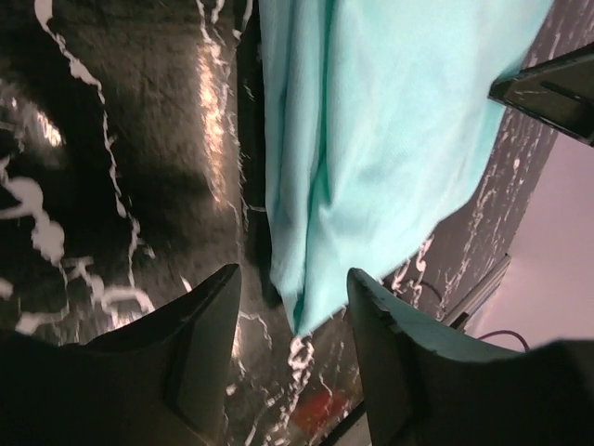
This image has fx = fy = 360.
What's the distance from my viewpoint to the spot at (90, 234)? I need it in centimeters. Round it. 12
What's the camera depth reading for the spot at (103, 272)? I need it in centimeters. Round it. 13
What's the z-distance of the spot at (89, 278) from the camera? I need it in centimeters. Round it. 13
What is the Euclidean distance between the spot at (67, 256) and the spot at (212, 76)? I need it in centimeters. Round it. 8
What distance is the spot at (79, 227) from the camera at? I need it in centimeters. Round it. 12
